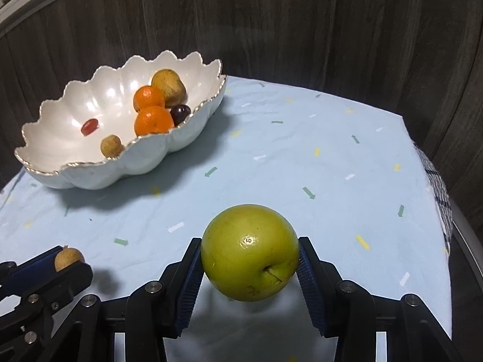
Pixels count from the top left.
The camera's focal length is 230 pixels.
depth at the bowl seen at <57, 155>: 0.223m
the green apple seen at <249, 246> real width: 0.045m
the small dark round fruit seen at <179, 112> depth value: 0.255m
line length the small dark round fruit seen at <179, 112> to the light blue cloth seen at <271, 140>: 0.115m
